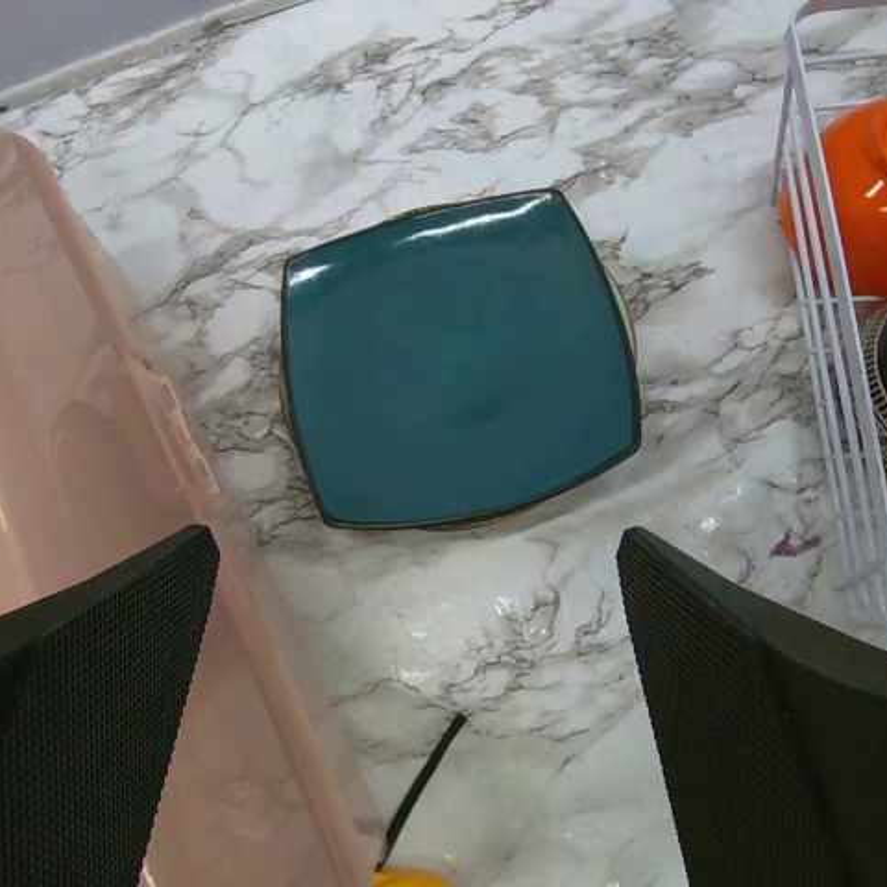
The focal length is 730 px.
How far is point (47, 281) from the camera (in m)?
0.30
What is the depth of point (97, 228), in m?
0.51
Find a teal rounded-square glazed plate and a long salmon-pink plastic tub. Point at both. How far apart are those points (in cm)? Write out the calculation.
Teal rounded-square glazed plate: at (461, 379), depth ≈ 39.4 cm
Long salmon-pink plastic tub: at (24, 453), depth ≈ 23.1 cm
Offset in the image plane ≈ 14.9 cm
Depth offset = 39.4 - 23.1 = 16.3 cm
Distance = √(offset in the image plane² + depth offset²) = √(14.9² + 16.3²) = 22.1 cm
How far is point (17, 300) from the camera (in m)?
0.27
